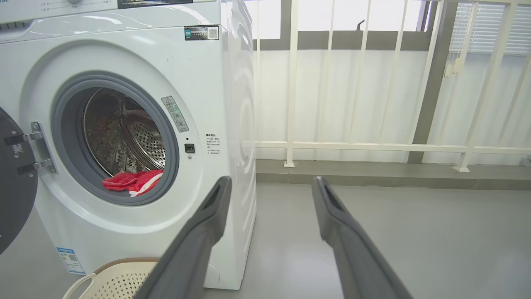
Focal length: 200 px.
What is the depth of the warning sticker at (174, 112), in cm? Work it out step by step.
Actual span ≈ 8.4 cm
Endpoints: (166, 97), (185, 131)
Span in pixels = √((185 − 166)² + (131 − 97)²) = 39 px
Depth = focal length × actual span ÷ span in pixels = 200 × 8.4 ÷ 39 = 43.1 cm
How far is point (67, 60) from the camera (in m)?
0.44
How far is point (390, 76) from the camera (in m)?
1.26
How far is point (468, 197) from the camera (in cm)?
115.7
